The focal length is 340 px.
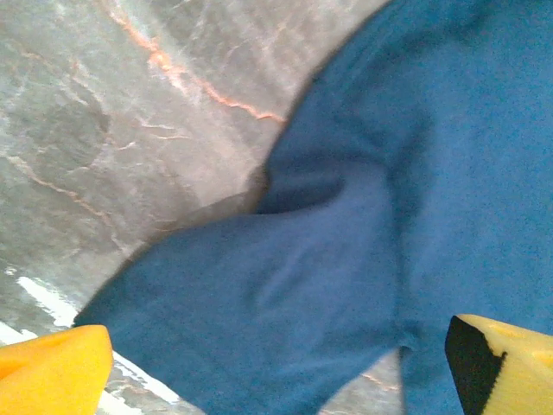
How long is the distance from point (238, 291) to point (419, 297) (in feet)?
0.53

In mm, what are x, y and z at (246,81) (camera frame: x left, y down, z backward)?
(13, -64, -172)

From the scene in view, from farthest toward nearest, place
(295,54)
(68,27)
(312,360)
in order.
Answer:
(312,360), (295,54), (68,27)

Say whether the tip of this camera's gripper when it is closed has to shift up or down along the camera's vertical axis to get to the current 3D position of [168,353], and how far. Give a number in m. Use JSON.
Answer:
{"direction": "down", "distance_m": 0.042}

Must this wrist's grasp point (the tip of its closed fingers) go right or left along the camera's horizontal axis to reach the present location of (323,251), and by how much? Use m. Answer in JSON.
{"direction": "right", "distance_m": 0.031}

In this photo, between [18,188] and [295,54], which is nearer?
[18,188]

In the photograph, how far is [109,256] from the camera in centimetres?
15.6

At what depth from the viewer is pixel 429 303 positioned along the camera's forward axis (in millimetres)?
276

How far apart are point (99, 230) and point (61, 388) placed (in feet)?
0.29

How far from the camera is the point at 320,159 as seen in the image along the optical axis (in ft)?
0.67

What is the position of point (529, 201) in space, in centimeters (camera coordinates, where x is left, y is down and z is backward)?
(-22.8, -0.7, -29.9)

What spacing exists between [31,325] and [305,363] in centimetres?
16.0

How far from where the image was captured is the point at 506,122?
0.26m

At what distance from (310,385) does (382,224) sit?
121 millimetres

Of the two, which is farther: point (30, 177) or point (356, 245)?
point (356, 245)

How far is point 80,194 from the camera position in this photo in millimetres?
146

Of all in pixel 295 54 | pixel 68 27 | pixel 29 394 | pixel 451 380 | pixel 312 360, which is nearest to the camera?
pixel 29 394

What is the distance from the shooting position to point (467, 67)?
231mm

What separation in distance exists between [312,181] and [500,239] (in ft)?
0.68

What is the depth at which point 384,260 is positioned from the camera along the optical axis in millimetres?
247

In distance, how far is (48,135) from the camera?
0.446 feet

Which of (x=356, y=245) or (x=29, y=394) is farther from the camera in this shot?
(x=356, y=245)

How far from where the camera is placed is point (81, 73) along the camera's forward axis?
0.14 m

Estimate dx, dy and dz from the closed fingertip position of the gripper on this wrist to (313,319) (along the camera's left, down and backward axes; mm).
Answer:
(-26, 39, -130)

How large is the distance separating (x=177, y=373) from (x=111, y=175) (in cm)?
11.1

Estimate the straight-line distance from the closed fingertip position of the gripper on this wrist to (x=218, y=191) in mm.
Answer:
97

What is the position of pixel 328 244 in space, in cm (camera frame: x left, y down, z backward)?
(-3.6, 2.3, -21.7)
